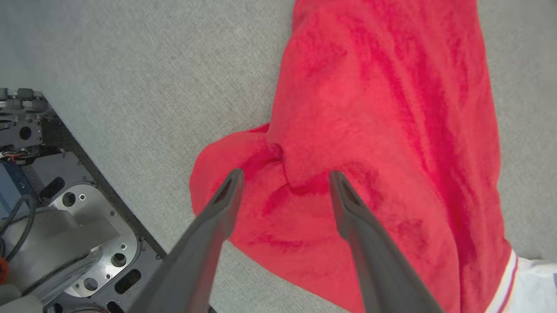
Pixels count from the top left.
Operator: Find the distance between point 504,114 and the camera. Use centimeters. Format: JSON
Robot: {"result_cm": 19.0}
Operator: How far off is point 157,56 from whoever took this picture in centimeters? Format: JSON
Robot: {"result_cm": 18.2}
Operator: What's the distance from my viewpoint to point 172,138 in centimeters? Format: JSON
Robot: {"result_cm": 18.7}
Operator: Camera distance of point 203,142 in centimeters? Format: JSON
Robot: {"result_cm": 18.5}
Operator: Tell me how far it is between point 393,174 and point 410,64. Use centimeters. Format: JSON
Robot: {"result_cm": 10.0}
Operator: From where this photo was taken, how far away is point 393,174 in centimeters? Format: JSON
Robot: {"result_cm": 14.3}
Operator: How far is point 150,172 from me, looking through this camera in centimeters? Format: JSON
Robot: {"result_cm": 19.2}
